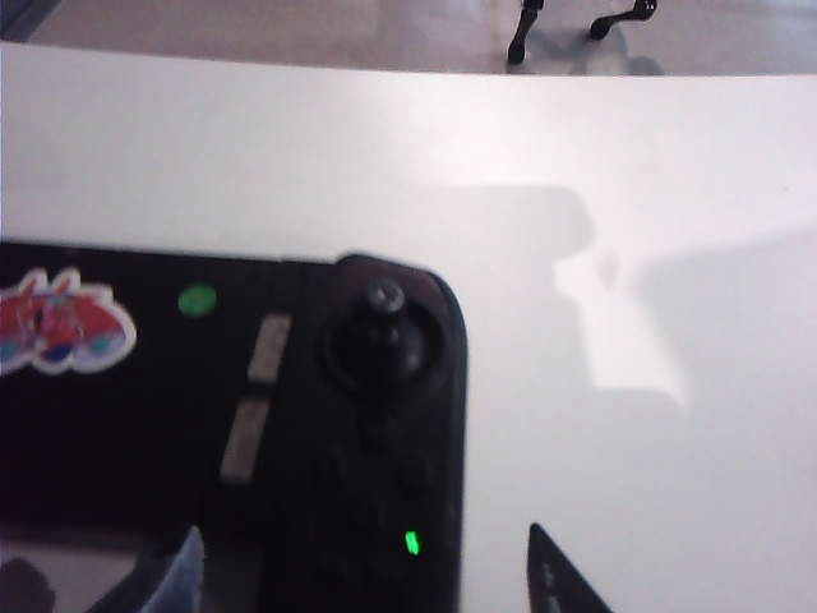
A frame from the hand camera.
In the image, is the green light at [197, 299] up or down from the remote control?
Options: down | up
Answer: up
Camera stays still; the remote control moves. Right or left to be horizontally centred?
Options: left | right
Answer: right
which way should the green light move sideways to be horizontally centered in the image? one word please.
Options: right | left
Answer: right
